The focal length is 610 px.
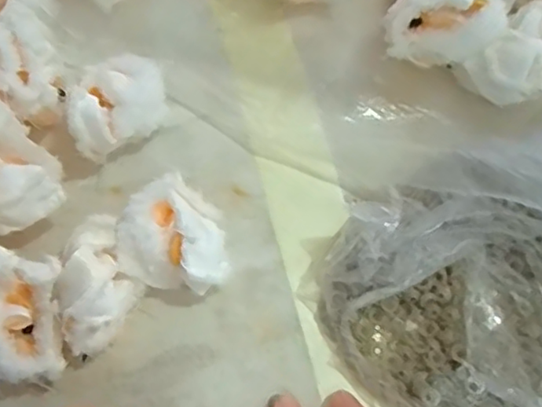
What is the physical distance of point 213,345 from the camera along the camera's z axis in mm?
314

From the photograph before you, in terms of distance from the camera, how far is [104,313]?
277 mm

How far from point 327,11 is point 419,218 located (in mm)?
155

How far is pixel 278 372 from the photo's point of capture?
12.37 inches

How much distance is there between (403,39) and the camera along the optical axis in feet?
1.175

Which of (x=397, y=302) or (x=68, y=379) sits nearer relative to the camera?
(x=68, y=379)

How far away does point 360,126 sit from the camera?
36.5 centimetres

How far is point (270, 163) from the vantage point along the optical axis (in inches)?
14.07

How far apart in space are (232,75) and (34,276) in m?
0.175

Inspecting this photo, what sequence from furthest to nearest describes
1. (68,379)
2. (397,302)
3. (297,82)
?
1. (297,82)
2. (397,302)
3. (68,379)

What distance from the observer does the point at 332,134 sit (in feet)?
1.192

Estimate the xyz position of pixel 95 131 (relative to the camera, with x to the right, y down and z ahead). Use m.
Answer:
(-0.090, -0.036, 0.307)

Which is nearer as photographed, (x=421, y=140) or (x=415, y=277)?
(x=415, y=277)

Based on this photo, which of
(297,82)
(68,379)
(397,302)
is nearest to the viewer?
(68,379)

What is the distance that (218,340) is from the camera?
12.39 inches

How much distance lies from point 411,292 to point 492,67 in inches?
5.12

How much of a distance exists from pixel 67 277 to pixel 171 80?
146mm

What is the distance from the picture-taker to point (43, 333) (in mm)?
271

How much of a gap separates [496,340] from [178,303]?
0.166 meters

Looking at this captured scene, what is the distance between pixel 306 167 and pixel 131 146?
0.330 feet

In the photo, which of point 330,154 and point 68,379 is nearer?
point 68,379

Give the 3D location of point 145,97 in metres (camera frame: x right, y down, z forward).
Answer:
(-0.068, -0.056, 0.327)

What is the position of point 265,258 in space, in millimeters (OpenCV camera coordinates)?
(-4, 30, 336)
